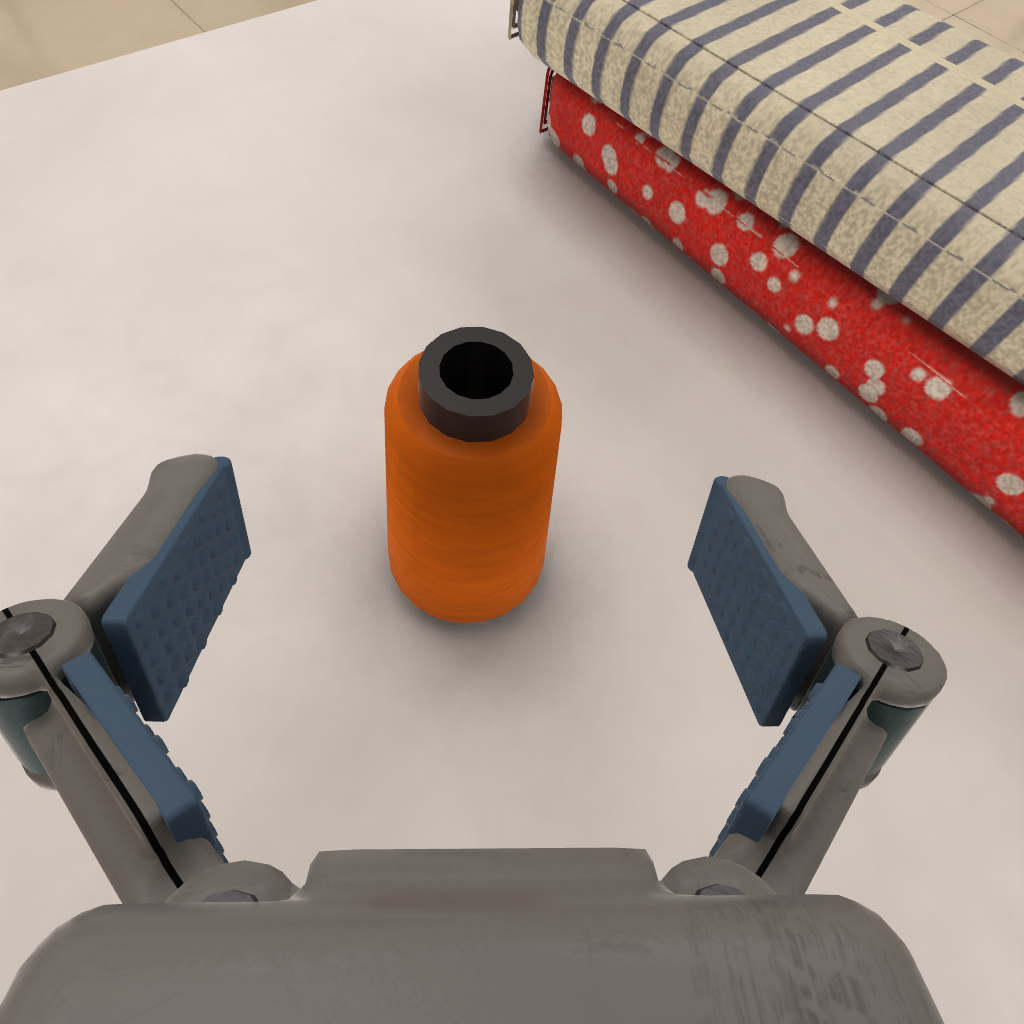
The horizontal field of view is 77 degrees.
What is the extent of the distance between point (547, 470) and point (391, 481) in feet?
0.161

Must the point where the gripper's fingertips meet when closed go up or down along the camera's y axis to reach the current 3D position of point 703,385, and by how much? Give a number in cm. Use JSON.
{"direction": "up", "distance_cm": 6.7}

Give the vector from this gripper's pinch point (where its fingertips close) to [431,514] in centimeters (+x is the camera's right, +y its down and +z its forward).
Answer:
(-1.7, 0.1, 5.5)

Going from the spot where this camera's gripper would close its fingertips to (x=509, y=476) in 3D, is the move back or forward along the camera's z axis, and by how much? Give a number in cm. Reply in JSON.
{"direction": "forward", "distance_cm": 3.8}

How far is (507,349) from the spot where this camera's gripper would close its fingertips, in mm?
59

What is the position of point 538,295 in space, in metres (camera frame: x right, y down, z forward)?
(0.015, -0.121, 0.359)

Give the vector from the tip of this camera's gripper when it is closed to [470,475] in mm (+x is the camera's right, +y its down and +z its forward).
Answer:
(-4, -10, 36)

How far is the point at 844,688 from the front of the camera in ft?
0.294

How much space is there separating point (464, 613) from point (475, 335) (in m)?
0.113

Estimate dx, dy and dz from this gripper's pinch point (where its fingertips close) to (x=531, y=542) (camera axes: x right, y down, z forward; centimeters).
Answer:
(1.4, 1.0, 8.3)

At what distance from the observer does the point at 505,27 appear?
0.491 metres

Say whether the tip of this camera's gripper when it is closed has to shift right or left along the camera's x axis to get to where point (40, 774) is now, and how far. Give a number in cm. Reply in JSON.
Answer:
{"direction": "left", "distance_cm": 6.1}

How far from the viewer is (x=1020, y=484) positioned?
0.286 meters

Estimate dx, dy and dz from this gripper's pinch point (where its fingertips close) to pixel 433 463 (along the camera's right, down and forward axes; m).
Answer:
(-0.014, -0.013, 0.036)

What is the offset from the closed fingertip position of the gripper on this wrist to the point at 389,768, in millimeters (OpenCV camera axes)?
(-38, 95, 101)

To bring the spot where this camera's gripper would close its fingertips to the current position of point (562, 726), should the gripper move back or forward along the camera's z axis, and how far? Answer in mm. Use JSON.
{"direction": "forward", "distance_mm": 113}

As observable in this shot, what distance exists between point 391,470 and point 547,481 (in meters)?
0.047

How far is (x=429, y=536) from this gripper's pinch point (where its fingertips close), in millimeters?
70

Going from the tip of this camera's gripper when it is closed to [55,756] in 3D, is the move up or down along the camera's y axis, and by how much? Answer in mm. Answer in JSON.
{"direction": "down", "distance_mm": 31}

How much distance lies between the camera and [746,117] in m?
0.294
